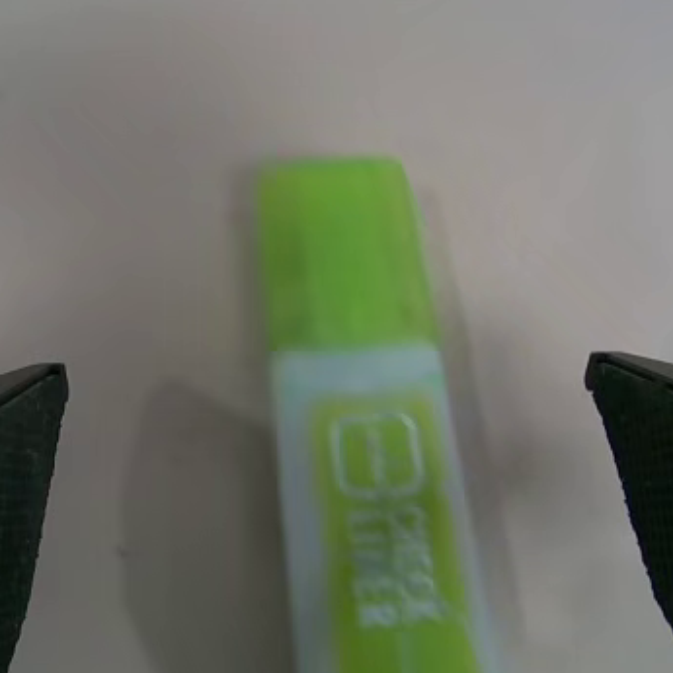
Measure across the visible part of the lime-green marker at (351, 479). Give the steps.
Real size ≈ 2.5 cm
Edge pixels: (282, 486), (459, 470)
Size in pixels = √((459 - 282)² + (486 - 470)²) = 178 px
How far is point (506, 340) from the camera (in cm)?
13.5
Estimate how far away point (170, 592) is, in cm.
11.3
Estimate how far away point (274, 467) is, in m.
0.126
